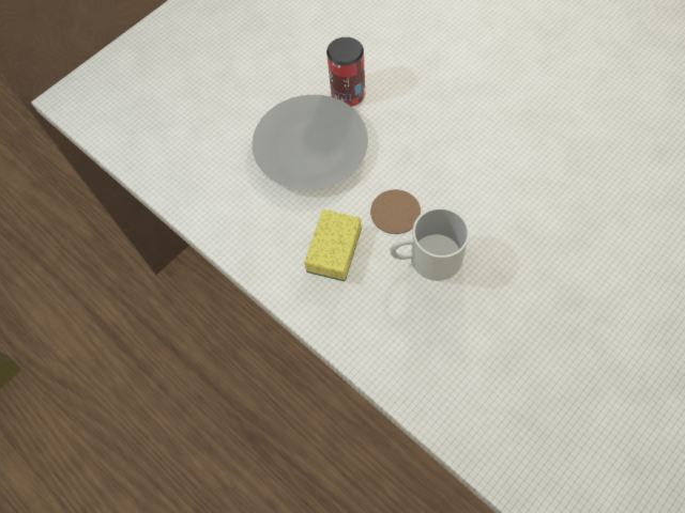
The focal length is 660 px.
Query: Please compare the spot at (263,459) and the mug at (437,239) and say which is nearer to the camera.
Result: mug at (437,239)
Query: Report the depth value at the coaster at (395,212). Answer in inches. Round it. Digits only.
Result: 45
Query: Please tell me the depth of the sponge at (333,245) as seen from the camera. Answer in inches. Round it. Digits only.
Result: 43
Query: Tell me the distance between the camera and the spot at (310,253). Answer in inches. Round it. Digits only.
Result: 42
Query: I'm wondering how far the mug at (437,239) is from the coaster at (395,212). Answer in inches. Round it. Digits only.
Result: 4
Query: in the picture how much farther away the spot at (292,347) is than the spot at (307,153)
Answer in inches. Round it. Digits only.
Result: 27
